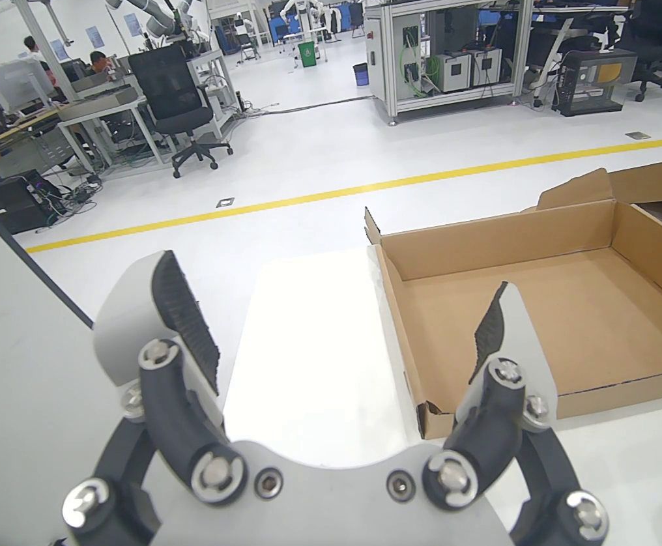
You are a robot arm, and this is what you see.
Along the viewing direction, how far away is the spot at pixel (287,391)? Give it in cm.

~33.3 cm

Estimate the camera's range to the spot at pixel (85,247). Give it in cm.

~213.2 cm

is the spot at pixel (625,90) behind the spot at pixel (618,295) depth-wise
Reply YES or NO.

YES

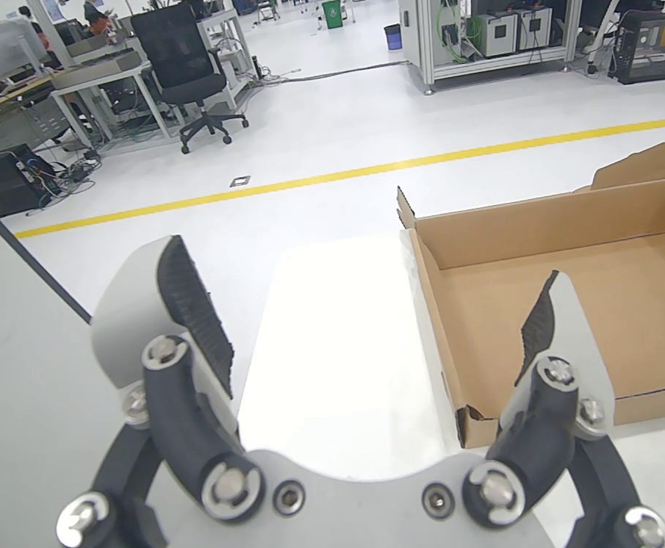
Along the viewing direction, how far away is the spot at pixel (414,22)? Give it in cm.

~262.6 cm

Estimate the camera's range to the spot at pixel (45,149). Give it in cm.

~363.7 cm

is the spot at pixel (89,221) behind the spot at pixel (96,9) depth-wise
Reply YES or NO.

NO

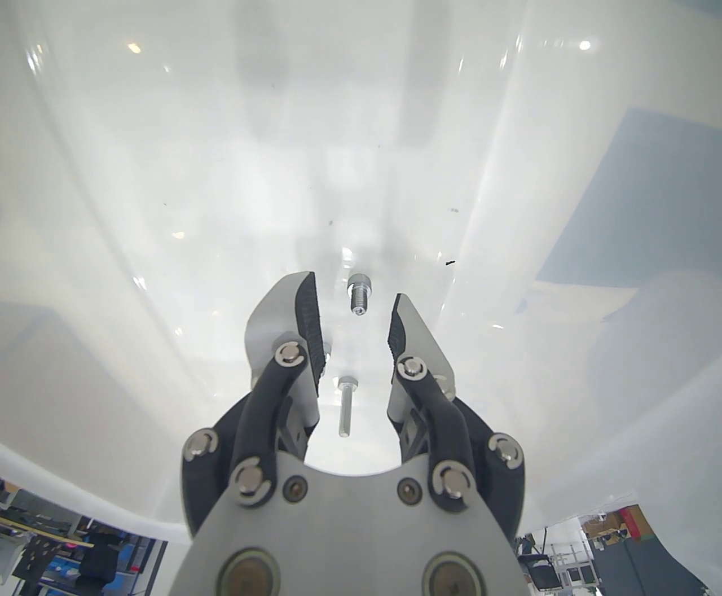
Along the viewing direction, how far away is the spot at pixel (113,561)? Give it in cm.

~291.5 cm

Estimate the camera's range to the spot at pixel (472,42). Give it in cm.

~8.0 cm

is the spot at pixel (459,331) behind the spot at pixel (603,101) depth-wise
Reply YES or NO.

YES

